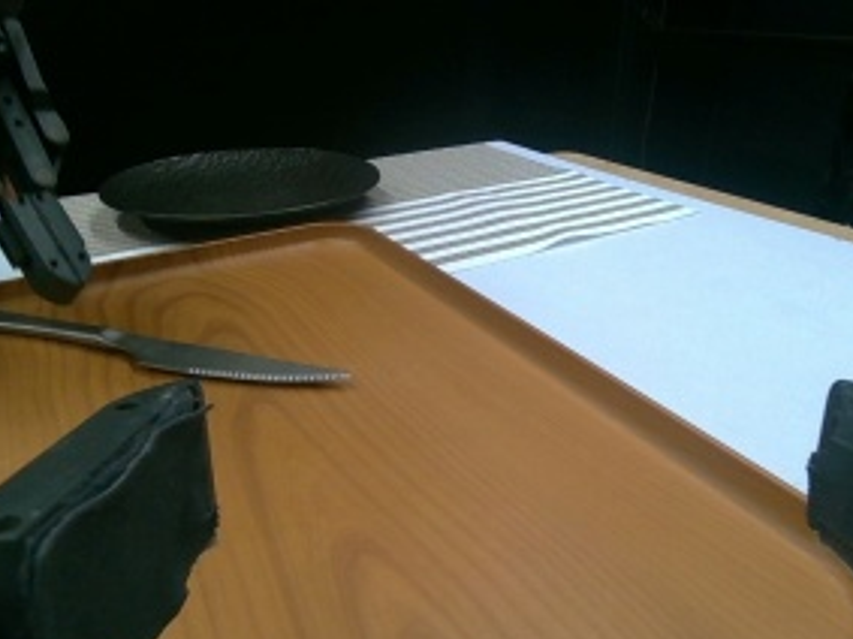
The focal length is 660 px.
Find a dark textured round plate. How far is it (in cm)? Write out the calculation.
Location: (254, 185)
Opposite edges: (103, 185), (375, 185)
Span in pixels = 375 - 103 = 272 px
Physical span: about 21.4 cm
Distance from the camera = focal length * physical span / span in pixels = 660 * 21.4 / 272 = 51.9 cm
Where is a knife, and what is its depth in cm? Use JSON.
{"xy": [164, 354], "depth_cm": 29.5}
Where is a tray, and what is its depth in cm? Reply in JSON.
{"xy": [501, 553], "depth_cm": 19.8}
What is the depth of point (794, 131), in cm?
127.1
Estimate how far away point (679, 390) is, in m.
0.285
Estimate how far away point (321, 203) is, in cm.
46.0
